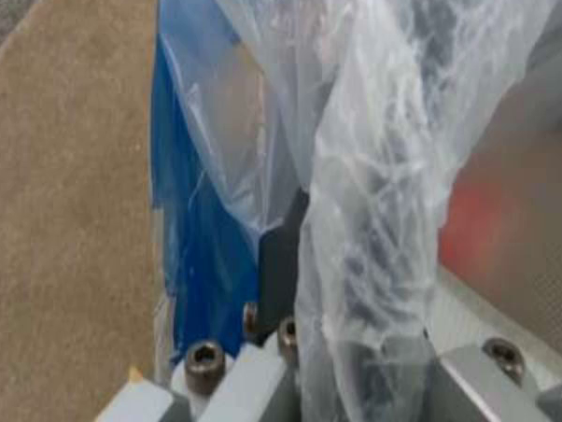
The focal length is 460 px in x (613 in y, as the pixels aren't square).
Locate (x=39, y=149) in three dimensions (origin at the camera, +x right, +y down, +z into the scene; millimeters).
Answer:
(-247, -47, 462)

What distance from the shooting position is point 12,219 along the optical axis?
433 mm

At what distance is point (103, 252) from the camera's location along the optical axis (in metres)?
0.448

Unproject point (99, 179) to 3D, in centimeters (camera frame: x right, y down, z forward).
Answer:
(-18.8, -2.4, 47.0)

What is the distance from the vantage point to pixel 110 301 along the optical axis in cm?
43.6

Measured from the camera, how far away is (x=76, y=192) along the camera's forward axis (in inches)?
18.06

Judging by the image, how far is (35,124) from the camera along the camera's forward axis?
469 millimetres

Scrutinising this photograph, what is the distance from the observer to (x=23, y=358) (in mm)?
400

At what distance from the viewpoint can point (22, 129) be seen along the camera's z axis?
463 mm

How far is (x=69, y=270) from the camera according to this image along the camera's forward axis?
0.434m

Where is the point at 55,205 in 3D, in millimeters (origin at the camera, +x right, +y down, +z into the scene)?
(-224, -4, 448)

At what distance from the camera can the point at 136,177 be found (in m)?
0.482

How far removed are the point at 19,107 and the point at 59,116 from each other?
40 millimetres
